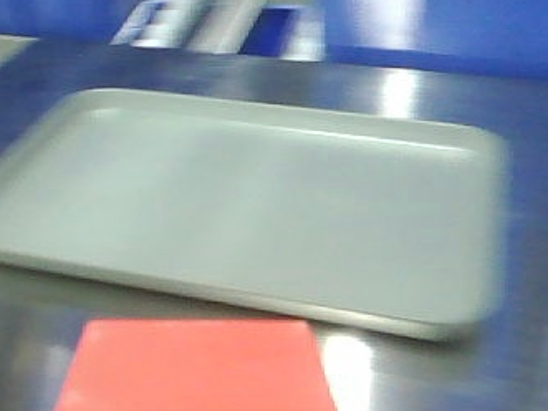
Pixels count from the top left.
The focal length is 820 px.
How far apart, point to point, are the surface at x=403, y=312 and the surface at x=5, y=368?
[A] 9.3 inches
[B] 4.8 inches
A
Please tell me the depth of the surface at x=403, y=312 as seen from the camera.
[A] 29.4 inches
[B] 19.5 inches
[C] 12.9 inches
B
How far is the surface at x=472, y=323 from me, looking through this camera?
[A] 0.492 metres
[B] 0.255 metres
A
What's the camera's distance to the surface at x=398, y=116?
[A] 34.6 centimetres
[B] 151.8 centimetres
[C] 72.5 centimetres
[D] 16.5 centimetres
C
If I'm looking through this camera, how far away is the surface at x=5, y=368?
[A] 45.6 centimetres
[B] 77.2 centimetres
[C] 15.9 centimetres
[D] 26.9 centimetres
A
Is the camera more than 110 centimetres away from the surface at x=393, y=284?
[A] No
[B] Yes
A
